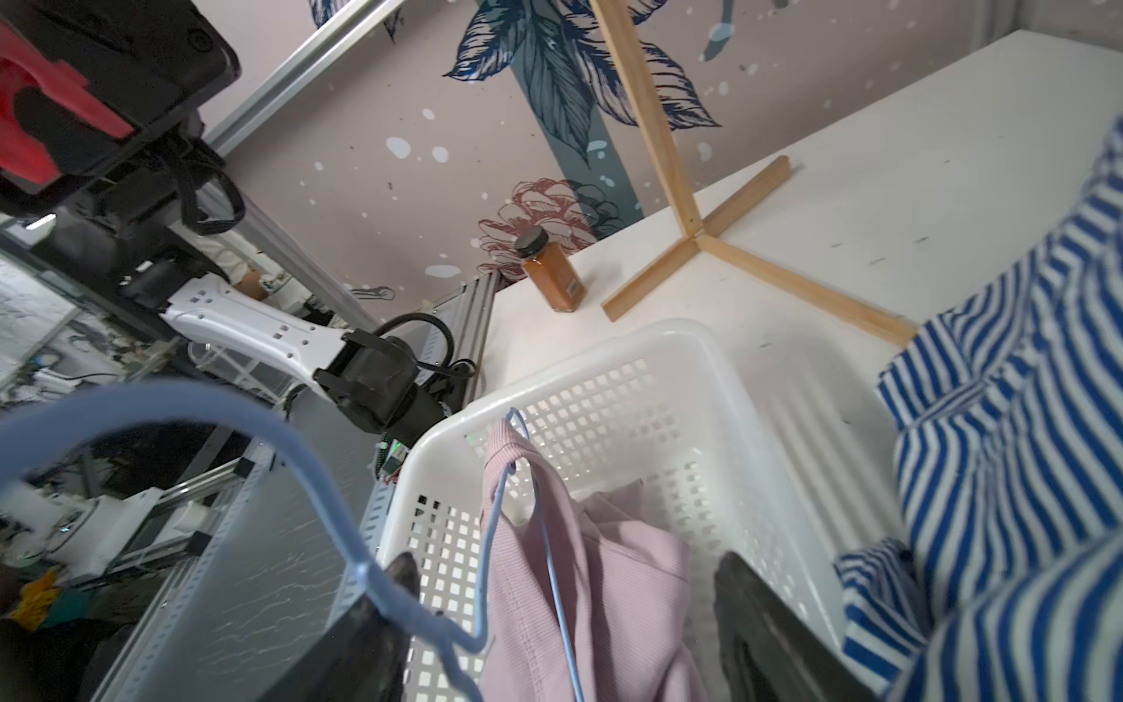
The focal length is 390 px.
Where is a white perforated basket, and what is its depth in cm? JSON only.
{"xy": [645, 410], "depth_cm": 31.2}
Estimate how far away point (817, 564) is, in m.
0.156
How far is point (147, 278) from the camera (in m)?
0.403
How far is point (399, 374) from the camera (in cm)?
42.9
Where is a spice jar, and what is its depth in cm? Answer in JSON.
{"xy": [547, 267], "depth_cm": 48.4}
